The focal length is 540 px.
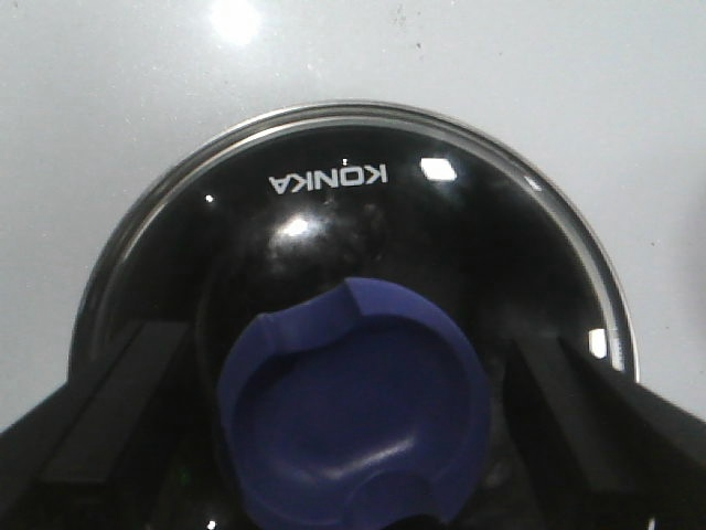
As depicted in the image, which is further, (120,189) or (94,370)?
(120,189)

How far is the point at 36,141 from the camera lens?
0.26 metres

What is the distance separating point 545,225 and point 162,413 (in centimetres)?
11.7

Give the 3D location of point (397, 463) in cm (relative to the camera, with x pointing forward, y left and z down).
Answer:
(11.3, -0.9, 4.6)

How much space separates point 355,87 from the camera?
25.8cm

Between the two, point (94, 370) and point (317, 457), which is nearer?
point (94, 370)

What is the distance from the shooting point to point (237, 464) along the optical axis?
110mm

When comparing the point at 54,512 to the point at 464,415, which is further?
the point at 464,415

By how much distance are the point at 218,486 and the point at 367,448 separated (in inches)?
2.06

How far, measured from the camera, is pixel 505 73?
25.8 centimetres

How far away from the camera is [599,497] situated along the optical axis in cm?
7.0

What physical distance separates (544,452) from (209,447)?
9.0 cm

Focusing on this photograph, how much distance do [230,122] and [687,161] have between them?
0.22 metres

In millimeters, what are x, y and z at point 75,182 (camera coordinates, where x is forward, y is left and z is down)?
(259, 132, -27)

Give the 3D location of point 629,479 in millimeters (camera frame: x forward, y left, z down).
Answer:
(72, -36, 32)

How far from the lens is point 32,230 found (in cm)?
25.8

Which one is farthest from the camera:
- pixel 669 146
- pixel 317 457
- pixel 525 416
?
pixel 669 146

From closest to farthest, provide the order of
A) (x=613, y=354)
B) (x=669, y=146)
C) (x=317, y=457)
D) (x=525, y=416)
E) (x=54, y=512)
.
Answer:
(x=54, y=512) < (x=525, y=416) < (x=317, y=457) < (x=613, y=354) < (x=669, y=146)

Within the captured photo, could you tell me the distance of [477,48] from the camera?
25.9 cm

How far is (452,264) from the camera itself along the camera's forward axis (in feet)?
0.52

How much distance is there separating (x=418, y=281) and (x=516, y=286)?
0.03m

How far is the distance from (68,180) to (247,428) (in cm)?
19.8

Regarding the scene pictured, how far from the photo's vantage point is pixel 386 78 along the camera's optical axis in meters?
0.26
